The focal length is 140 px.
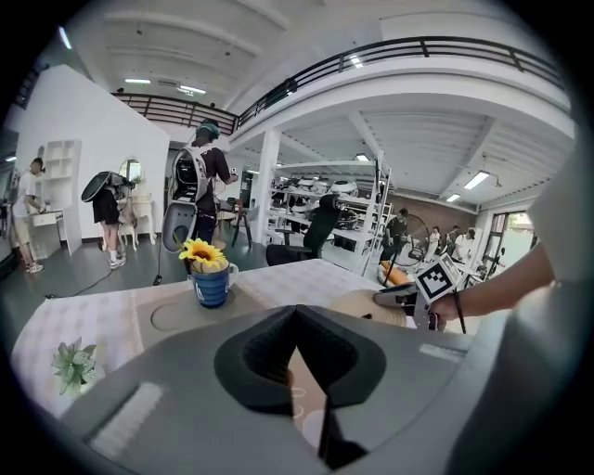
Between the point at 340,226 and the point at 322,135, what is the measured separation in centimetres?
239.7

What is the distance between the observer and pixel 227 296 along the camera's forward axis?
0.296 meters

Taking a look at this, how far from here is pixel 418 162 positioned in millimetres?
2589

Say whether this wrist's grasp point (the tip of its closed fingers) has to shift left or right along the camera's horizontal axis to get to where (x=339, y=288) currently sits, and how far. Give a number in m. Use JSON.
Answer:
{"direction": "right", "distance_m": 0.151}

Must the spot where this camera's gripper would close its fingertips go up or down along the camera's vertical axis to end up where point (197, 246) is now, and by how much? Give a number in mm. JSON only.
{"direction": "up", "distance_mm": 32}

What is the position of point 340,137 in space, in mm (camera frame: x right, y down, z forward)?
(980, -2206, 2677)

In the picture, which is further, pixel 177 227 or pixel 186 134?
pixel 186 134

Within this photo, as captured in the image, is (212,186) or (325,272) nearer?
(325,272)

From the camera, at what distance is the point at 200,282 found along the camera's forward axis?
22.2 cm

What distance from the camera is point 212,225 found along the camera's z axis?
4.060ft

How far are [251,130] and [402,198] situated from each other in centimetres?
568.6

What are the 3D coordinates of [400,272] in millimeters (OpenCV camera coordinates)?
(2142, 745, 2446)

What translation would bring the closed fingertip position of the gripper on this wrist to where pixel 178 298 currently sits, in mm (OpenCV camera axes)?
(-271, 86, 134)

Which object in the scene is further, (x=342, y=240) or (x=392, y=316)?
(x=342, y=240)

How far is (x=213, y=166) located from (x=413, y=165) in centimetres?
441.8

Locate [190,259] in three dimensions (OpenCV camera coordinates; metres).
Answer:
(-0.199, 0.044, 0.226)

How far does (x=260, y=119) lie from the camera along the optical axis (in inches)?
93.04

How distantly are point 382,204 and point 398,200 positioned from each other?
432.5 centimetres

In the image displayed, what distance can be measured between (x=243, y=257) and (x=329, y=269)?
180.5 centimetres

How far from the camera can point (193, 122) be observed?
278.3 cm

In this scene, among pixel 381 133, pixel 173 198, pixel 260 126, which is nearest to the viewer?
pixel 173 198

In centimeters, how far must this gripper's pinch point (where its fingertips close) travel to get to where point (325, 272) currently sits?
52.5

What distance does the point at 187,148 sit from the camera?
0.809 metres

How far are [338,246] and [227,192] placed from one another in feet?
15.482

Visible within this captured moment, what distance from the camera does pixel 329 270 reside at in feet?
2.078

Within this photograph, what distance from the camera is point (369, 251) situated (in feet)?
6.270

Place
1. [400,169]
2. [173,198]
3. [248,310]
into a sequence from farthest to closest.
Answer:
[400,169] → [173,198] → [248,310]
